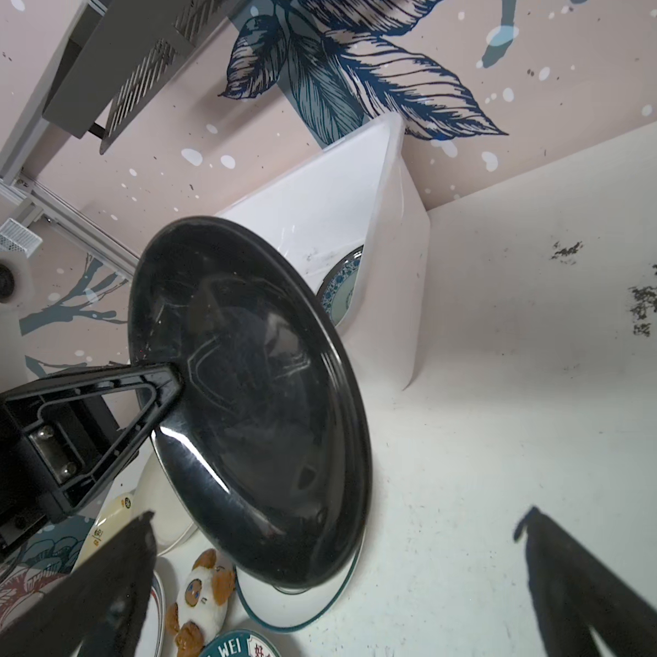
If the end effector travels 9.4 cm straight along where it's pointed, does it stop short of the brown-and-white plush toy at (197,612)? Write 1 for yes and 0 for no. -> 1
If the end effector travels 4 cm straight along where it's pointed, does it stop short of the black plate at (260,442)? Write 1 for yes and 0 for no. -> 1
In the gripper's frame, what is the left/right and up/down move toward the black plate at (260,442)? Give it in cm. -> The alignment correction needed for the black plate at (260,442) in the tool frame is 3.5 cm to the left and 3.5 cm down.
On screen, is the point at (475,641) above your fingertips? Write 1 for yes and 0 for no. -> 0.
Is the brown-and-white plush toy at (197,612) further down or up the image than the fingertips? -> In the image, the brown-and-white plush toy at (197,612) appears further down.
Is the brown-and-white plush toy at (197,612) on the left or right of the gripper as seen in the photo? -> Going by the photo, left.
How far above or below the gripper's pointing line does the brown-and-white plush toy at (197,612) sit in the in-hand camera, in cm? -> The brown-and-white plush toy at (197,612) is 33.4 cm down.
